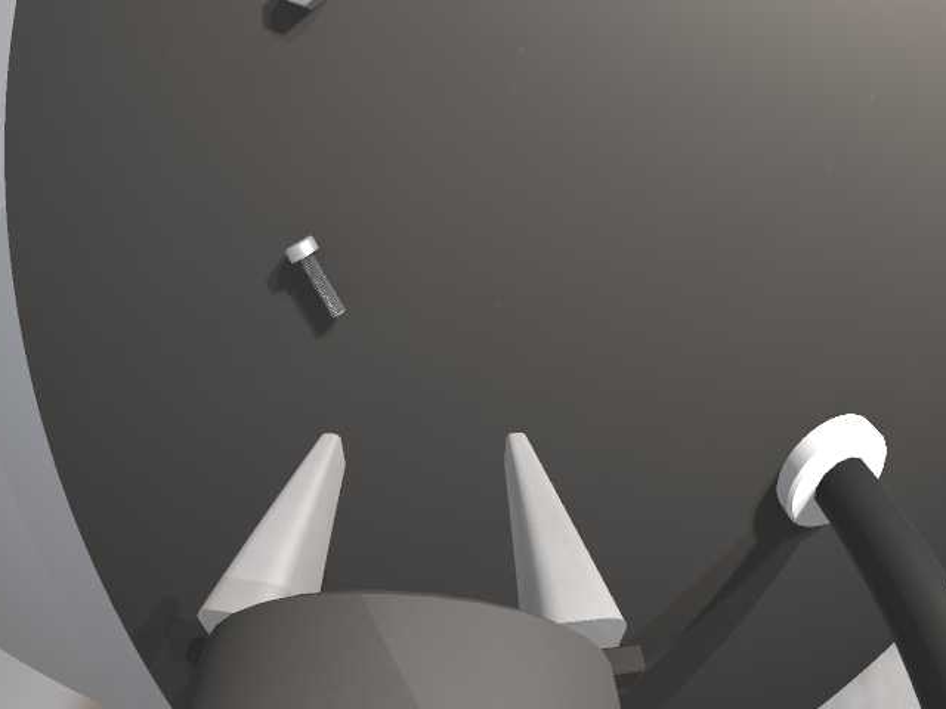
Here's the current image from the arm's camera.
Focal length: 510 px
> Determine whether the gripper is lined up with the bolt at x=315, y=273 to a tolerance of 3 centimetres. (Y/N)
N.
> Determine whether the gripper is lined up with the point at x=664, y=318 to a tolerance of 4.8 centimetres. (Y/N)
N.
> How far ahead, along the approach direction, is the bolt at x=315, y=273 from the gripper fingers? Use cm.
The bolt at x=315, y=273 is 11.4 centimetres ahead.
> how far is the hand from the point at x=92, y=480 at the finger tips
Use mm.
Estimated at 350 millimetres.
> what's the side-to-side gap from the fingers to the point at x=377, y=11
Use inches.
Looks like 1.0 inches to the left.
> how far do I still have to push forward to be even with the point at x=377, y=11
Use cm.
The point at x=377, y=11: 12.6 centimetres.
